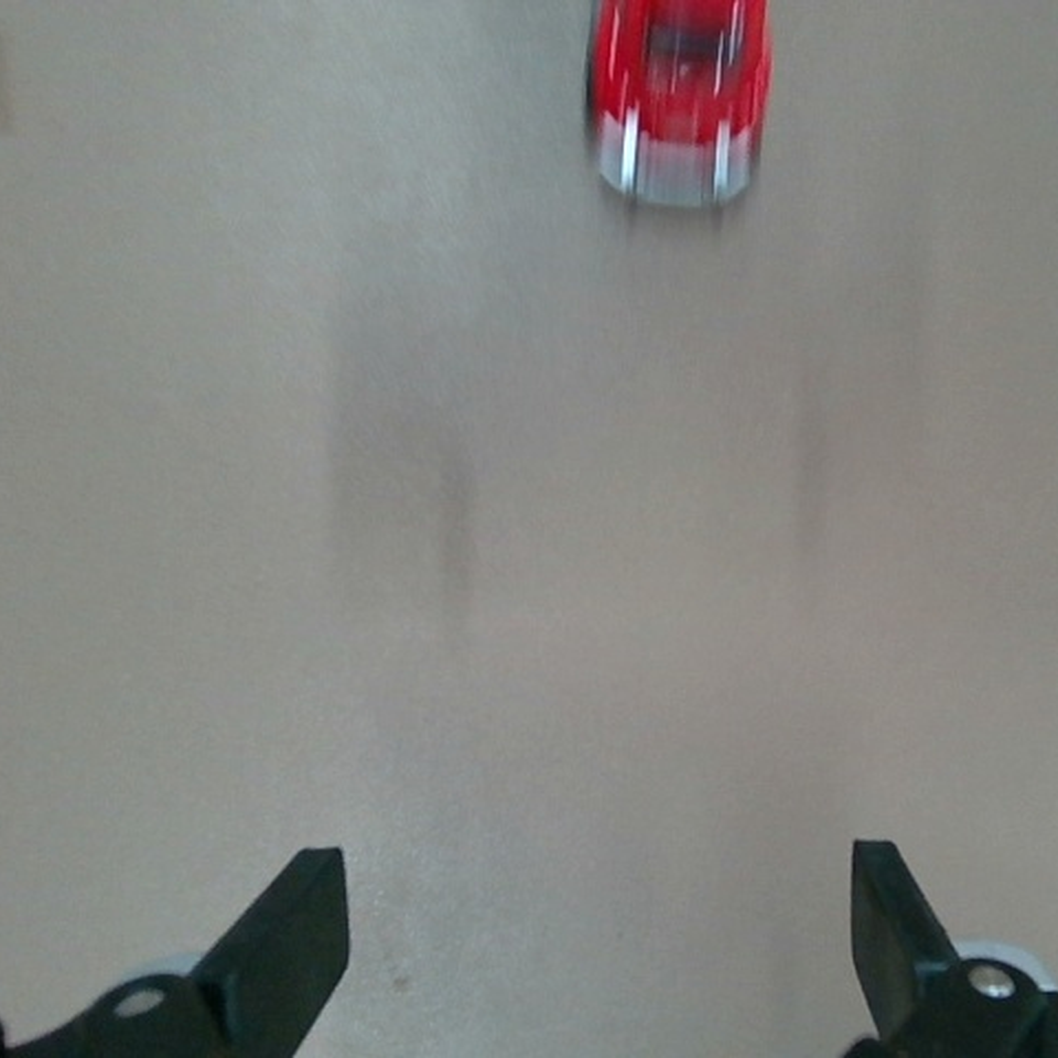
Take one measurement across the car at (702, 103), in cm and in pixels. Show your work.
True size ≈ 4.5 cm
Opposite edges: (587, 103), (765, 103)
Size in the image = 765 − 587 = 178 px
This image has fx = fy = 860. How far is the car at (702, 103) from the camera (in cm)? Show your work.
Distance = focal length × true size ÷ size in the image = 860 × 4.5 ÷ 178 = 21.7 cm
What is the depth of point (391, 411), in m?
0.22
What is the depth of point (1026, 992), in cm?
10.1
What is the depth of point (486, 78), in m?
0.22
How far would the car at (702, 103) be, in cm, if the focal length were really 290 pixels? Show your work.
Distance = focal length × true size ÷ size in the image = 290 × 4.5 ÷ 178 = 7.3 cm
